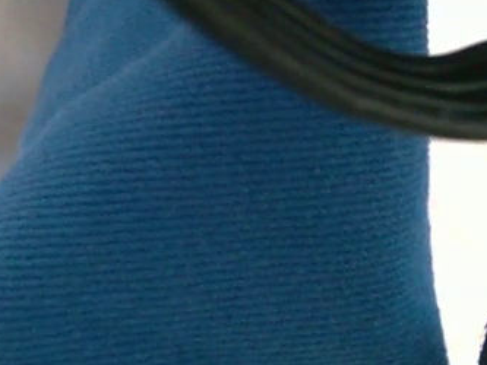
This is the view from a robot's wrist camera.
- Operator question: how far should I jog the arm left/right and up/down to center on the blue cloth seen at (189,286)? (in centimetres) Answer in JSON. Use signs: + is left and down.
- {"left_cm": 0.3, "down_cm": -1.7}
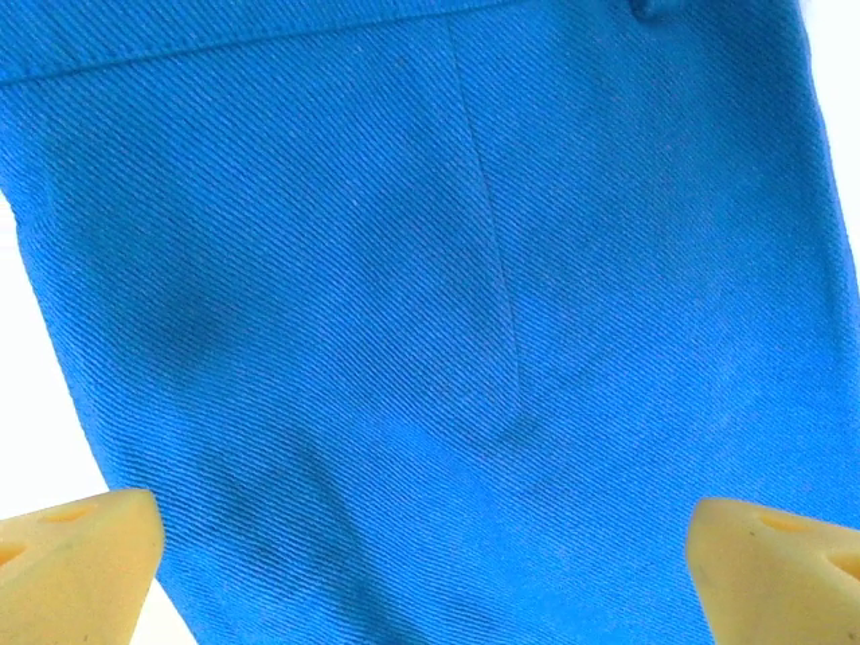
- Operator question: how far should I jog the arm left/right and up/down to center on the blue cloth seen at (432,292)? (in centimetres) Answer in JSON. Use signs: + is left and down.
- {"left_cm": -0.1, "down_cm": -2.2}
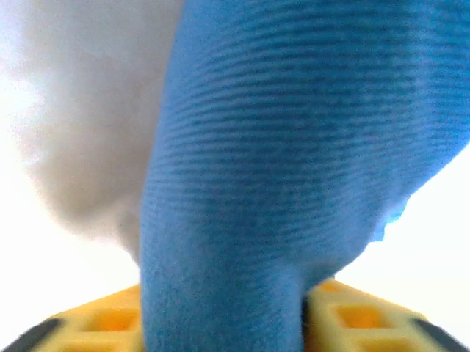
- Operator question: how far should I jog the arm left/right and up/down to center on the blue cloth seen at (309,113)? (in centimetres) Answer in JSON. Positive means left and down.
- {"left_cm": -1.4, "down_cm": -5.9}
